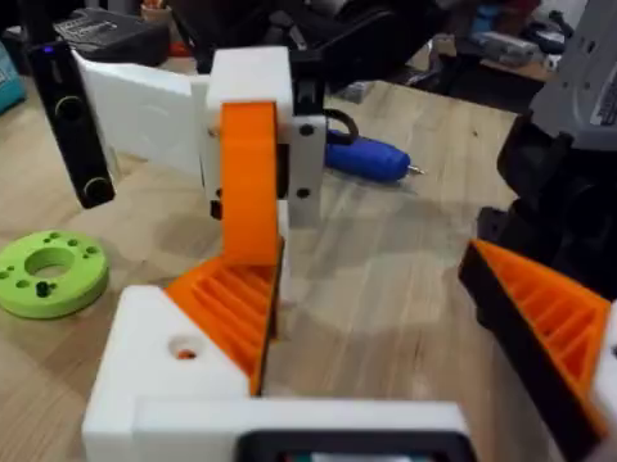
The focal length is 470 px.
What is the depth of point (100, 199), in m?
0.336
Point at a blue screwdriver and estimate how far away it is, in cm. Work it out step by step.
Position in the image: (372, 159)
Endpoints: (369, 180), (381, 142)
Apparent span = √((381 - 369)² + (180 - 142)²) = 40 px
Actual span ≈ 4.7 cm
Distance from the camera = focal length × actual span / apparent span = 470 × 4.7 / 40 = 55.2 cm
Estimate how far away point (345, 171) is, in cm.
58.6
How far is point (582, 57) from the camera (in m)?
0.315
